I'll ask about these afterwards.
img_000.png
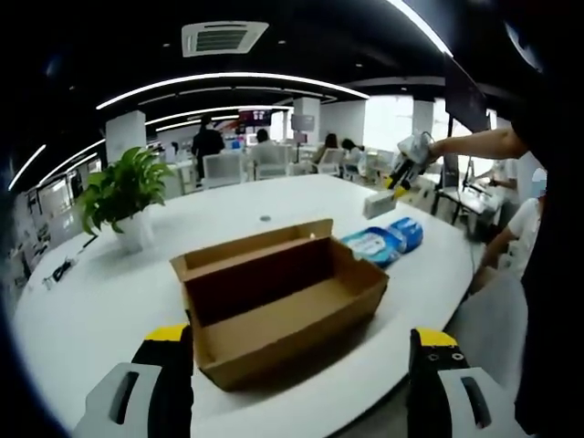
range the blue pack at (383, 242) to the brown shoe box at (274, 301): 0.31 m
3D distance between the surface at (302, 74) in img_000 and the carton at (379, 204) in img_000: 4.61 m
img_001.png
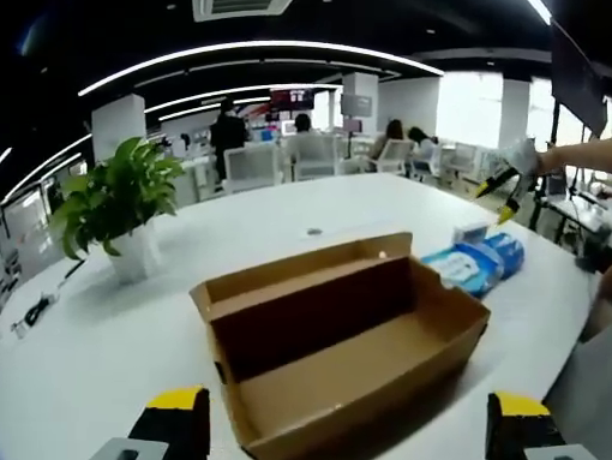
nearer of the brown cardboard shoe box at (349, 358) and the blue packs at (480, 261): The brown cardboard shoe box
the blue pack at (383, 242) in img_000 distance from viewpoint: 0.47 m
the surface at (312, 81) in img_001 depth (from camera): 5.92 m
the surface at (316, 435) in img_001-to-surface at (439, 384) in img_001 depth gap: 0.07 m
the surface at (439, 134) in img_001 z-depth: 4.60 m
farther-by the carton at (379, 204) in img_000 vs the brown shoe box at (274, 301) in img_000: 0.14 m
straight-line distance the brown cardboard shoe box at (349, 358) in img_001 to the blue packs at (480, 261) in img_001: 0.33 m
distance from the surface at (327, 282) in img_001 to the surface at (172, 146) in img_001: 5.67 m
